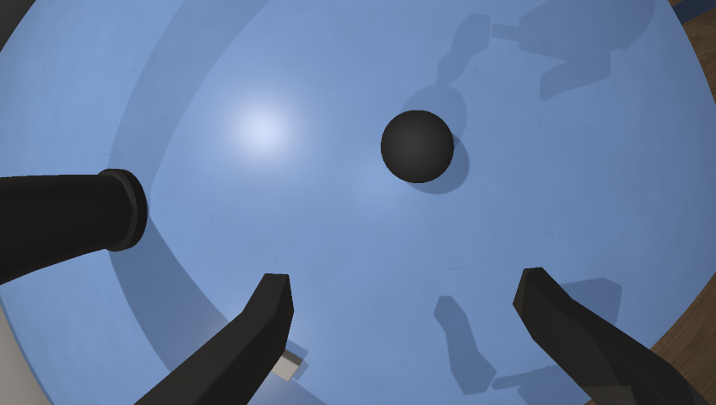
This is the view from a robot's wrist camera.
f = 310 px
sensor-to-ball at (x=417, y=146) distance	0.207 meters
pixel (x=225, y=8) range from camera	0.263 meters
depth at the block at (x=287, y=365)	0.261 meters
